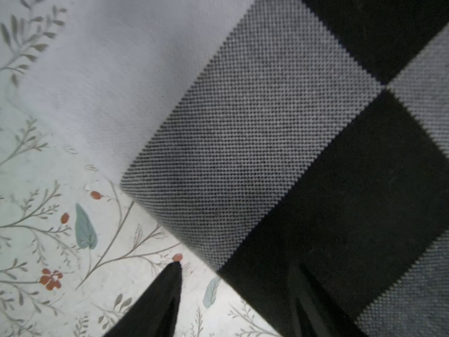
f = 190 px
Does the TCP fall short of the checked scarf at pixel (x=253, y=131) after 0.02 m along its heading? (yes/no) Yes.
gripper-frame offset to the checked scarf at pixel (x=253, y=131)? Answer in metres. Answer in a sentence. The gripper should go 0.008 m right, 0.057 m up and 0.040 m forward.
